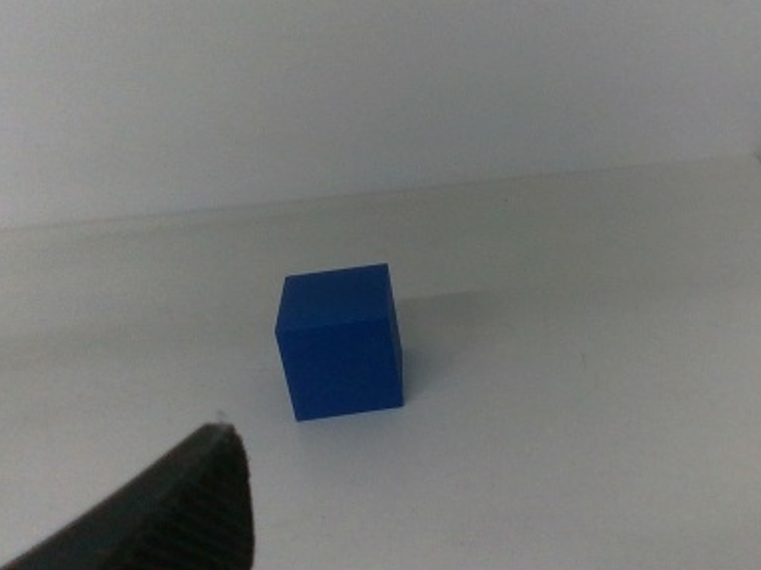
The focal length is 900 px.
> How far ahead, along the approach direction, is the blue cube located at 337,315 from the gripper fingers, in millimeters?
261 mm
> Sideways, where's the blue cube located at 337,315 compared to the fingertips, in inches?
left: 3 in
